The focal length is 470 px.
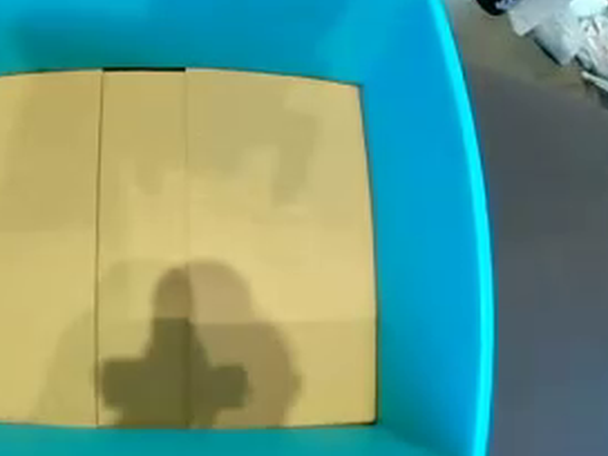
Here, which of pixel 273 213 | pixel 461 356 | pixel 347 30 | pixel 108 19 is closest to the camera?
pixel 461 356

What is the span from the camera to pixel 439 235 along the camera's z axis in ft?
0.933

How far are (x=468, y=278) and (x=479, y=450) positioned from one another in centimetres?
9.2

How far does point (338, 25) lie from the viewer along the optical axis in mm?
316

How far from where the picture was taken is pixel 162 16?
0.289 m

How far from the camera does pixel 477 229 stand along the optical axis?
24.6cm

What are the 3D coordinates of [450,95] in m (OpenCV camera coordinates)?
(0.089, -0.080, 0.265)

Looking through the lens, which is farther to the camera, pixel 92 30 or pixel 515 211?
pixel 515 211

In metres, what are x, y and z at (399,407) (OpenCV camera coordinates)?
(0.073, 0.123, 0.316)

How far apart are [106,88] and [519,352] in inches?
16.70

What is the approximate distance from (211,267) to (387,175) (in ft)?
0.487

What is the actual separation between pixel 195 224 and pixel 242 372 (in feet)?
0.368

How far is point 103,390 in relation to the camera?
0.296 meters

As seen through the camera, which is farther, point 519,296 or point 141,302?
point 519,296

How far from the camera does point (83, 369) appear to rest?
0.967 ft

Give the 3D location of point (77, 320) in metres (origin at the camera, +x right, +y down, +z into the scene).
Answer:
(-0.159, 0.063, 0.301)

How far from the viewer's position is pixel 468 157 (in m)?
0.254

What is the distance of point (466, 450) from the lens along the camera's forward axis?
23.0 centimetres

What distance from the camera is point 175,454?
0.800ft

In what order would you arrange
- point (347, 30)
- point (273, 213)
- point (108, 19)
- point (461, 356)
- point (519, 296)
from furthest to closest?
point (519, 296) > point (273, 213) > point (347, 30) > point (108, 19) > point (461, 356)

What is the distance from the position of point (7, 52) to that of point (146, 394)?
280 mm

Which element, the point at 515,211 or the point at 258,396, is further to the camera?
the point at 515,211

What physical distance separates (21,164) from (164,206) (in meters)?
0.117
